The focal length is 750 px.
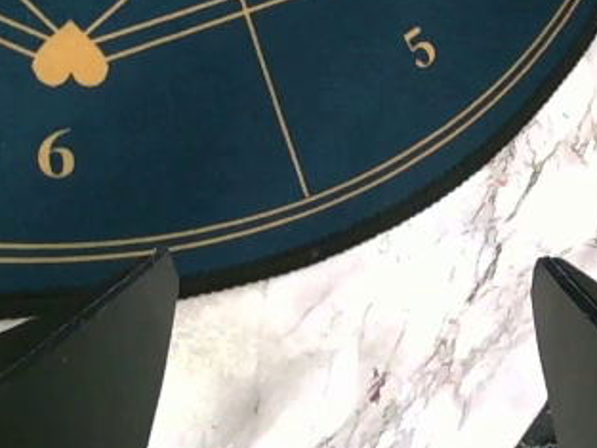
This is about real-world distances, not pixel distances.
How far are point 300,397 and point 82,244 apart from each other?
0.10 meters

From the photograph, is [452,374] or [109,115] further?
[452,374]

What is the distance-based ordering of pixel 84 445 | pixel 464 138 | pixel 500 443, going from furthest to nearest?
1. pixel 500 443
2. pixel 464 138
3. pixel 84 445

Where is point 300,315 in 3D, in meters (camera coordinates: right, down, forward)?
(0.001, 0.036, 0.301)

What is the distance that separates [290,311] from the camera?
300mm

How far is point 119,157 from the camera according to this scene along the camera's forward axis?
0.888 ft

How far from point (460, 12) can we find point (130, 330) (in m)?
0.24

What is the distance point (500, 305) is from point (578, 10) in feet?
0.47

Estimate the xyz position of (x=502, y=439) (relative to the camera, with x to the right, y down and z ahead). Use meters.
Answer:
(0.093, 0.098, 0.338)

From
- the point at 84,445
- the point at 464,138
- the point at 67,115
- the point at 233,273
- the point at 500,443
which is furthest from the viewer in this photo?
the point at 500,443

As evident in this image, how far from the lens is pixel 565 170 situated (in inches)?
13.46

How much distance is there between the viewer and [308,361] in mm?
303

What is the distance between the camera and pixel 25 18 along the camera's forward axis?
0.26 meters

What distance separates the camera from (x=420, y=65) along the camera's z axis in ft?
1.01

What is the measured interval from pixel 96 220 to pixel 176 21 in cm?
7.6

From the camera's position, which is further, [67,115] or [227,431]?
[227,431]

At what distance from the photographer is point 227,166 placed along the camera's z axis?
0.28m

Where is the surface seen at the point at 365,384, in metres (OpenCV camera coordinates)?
(0.028, 0.066, 0.313)

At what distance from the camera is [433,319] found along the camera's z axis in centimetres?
32.2

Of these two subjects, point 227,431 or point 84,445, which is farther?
point 227,431

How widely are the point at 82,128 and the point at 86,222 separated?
32 millimetres

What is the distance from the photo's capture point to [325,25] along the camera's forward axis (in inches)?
11.55

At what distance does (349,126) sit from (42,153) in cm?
11.4
